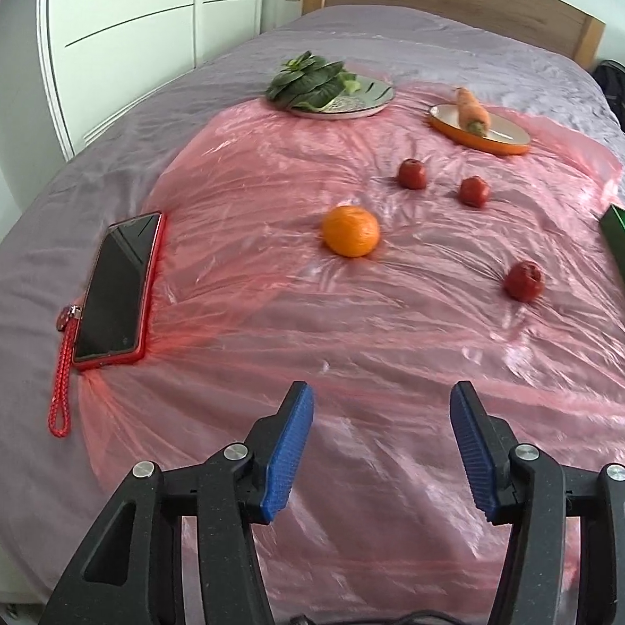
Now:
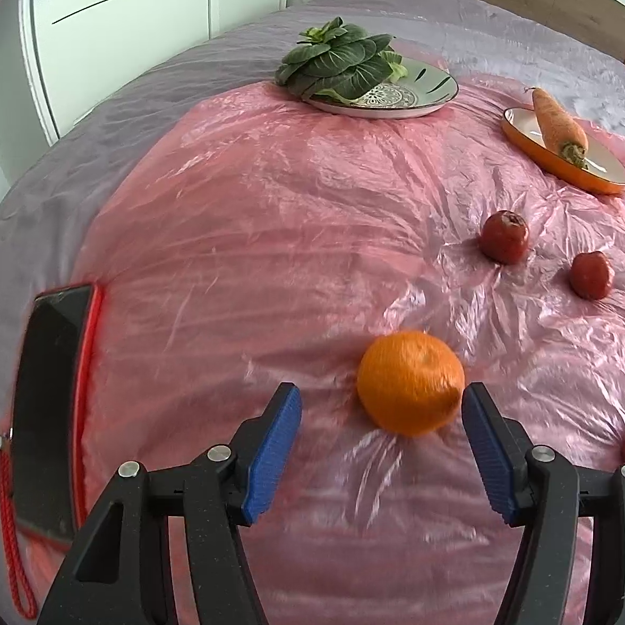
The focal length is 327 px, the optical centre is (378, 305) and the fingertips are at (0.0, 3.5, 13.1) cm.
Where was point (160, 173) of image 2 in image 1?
[203, 150]
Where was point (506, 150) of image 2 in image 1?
[427, 131]
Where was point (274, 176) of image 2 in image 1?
[275, 149]
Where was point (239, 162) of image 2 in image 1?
[253, 143]
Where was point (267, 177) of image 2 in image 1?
[271, 150]
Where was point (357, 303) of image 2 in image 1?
[323, 202]
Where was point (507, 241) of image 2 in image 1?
[410, 174]
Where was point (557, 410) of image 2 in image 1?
[443, 251]
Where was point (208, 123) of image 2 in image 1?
[230, 123]
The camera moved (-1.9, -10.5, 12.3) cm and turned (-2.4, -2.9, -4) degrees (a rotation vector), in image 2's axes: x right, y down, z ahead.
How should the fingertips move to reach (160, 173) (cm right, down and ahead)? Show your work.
Match in image 1: (203, 150)
Lens distortion: large, but it has little effect on this depth
Corrected for the turn = (203, 150) rotated by (2.4, 2.9, 4) degrees = (232, 126)
Parallax in x = 232 - 160 = 72 px
Pixels from centre = 232 - 378 = -146 px
Depth = (focal length * move right - pixels from centre * move ahead) / parallax = (327 * (-1.9) - (-146) * 12.3) / 72 = (-621.3 - (-1795.8)) / 72 = 1174.5 / 72 = 16.3 cm
Right of the camera ~ -14.0 cm
Down from the camera ~ -8.4 cm
Offset = (right, down, depth) - fingertips = (-14.0, -8.4, 16.3) - (0.0, 3.5, 13.1) = (-14.0, -11.9, 3.2) cm
Is that point where the fingertips would close? no
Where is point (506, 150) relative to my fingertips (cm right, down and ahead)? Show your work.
Match in image 1: (427, 131)
Lens distortion: too large to triangulate
Depth ~ 27.5 cm
Right of the camera ~ 12.5 cm
Down from the camera ~ -15.1 cm
Offset = (right, down, depth) - fingertips = (12.5, -15.1, 27.5) - (0.0, 3.5, 13.1) = (12.5, -18.6, 14.4) cm
Is that point where the fingertips would close? no
